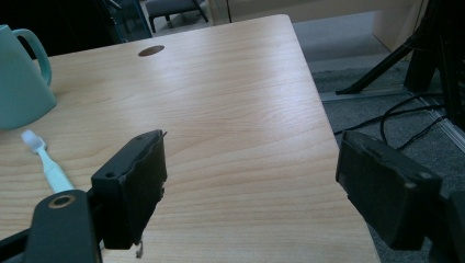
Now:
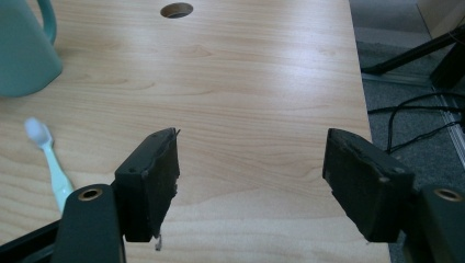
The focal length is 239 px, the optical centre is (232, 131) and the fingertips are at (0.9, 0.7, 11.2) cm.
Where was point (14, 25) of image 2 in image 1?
[16, 65]
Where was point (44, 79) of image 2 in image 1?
[40, 110]
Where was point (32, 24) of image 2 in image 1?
[30, 65]
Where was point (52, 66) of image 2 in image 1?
[47, 99]
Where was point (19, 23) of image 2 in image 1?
[20, 64]
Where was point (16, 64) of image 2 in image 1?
[17, 97]
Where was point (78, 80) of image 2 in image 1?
[69, 106]
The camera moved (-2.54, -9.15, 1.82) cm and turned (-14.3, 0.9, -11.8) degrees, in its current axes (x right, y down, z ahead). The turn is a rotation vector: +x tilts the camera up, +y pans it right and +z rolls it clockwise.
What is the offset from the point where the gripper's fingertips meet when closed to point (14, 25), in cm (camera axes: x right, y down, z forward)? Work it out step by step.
In image 1: (16, 65)
Lens distortion: small
Without the rotation = (16, 65) rotated by (14.3, -0.9, 11.8) degrees = (6, -60)
Shift in y = -60 - 25 = -85 px
Pixels from centre = -60 - 131 = -191 px
Depth = (focal length × move down - pixels from centre × move ahead) / shift = (239 × (-9.15) - (-191) × 1.82) / (-85) = (-2186.85 - (-347.62)) / (-85) = -1839.23 / (-85) = 21.6 cm
Right of the camera = (x - centre x) × depth / focal length = (14 - 232) × 21.6 / 239 = -19.7 cm
Down from the camera = (y - centre y) × depth / focal length = (25 - 131) × 21.6 / 239 = -9.6 cm
From the fingertips = (right, down, depth) - fingertips = (-19.7, -9.6, 21.6) - (0.9, 0.7, 11.2) = (-20.6, -10.3, 10.4) cm
Would the fingertips close on that exact spot? no
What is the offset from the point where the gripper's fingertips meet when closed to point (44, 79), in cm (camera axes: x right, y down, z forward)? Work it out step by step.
In image 1: (40, 110)
Lens distortion: small
Without the rotation = (40, 110) rotated by (14.3, -0.9, 11.8) degrees = (34, 3)
Shift in y = 3 - 79 = -76 px
Pixels from centre = 3 - 131 = -128 px
Depth = (focal length × move down - pixels from centre × move ahead) / shift = (239 × (-9.15) - (-128) × 1.82) / (-76) = (-2186.85 - (-232.96)) / (-76) = -1953.89 / (-76) = 25.7 cm
Right of the camera ≈ -20.4 cm
Down from the camera ≈ -5.7 cm
From the fingertips = (right, down, depth) - fingertips = (-20.4, -5.7, 25.7) - (0.9, 0.7, 11.2) = (-21.3, -6.4, 14.5) cm
Would the fingertips close on that exact spot? no
